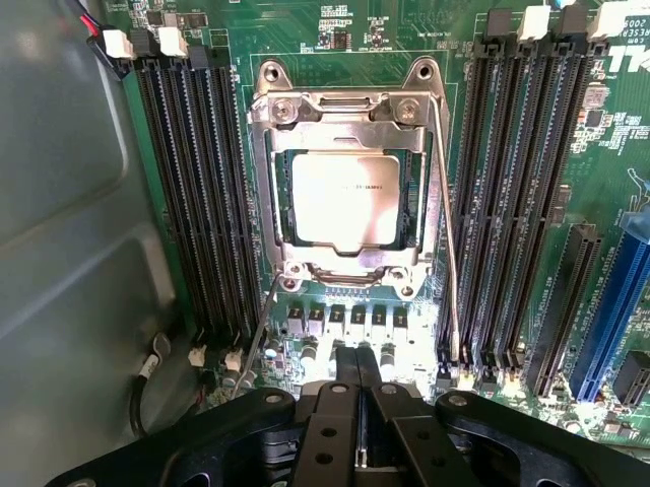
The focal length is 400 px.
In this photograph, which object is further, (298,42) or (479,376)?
(479,376)

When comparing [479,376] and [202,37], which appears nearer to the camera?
[202,37]

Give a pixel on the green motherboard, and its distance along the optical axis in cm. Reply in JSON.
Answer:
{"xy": [334, 42], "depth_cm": 14.2}

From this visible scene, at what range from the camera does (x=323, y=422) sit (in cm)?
8.9

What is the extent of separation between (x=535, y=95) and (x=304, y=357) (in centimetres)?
15.7

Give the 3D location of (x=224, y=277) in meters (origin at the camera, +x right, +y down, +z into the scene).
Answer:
(-0.050, 0.015, 0.199)

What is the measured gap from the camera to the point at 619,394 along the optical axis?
7.66 inches

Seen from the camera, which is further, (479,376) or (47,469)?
(479,376)

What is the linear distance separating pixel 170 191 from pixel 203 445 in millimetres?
126

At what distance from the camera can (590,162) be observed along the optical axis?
14.9 cm

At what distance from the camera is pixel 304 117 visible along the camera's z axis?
0.15 meters

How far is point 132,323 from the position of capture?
18.5 centimetres

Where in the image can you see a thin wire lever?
(448, 223)

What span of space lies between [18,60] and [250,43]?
7.3 centimetres

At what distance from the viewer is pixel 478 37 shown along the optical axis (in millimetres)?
129

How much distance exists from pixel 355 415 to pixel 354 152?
9.7 cm

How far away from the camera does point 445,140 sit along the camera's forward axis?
5.97 inches

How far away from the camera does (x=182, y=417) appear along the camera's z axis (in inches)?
8.80

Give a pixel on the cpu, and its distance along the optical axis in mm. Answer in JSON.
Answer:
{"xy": [340, 197], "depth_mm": 163}

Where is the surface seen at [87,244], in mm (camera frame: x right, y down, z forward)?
(-91, -2, 153)
